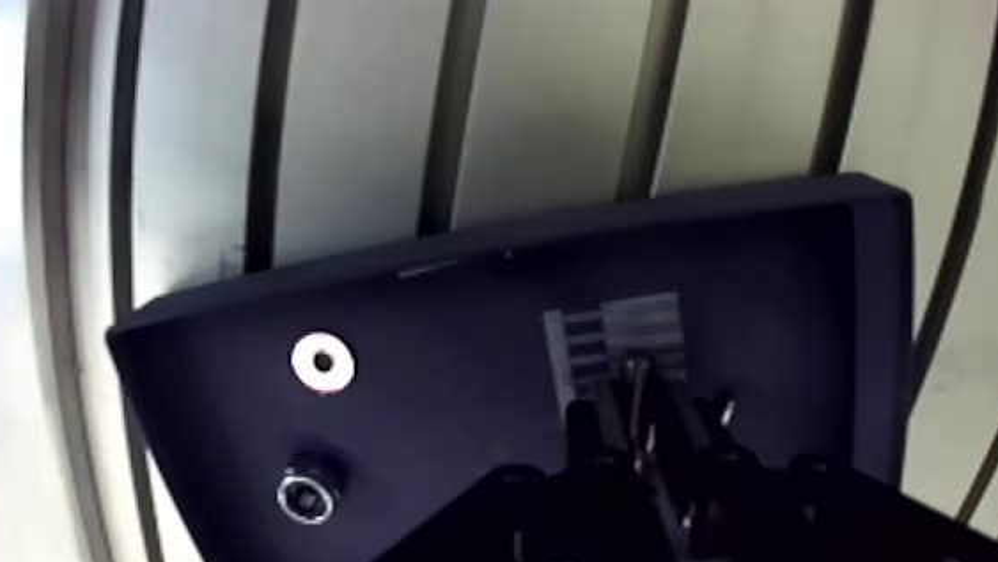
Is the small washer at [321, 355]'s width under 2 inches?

yes

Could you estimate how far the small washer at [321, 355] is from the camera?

7.3 inches or so.

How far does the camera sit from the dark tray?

Looks like 6.6 inches.

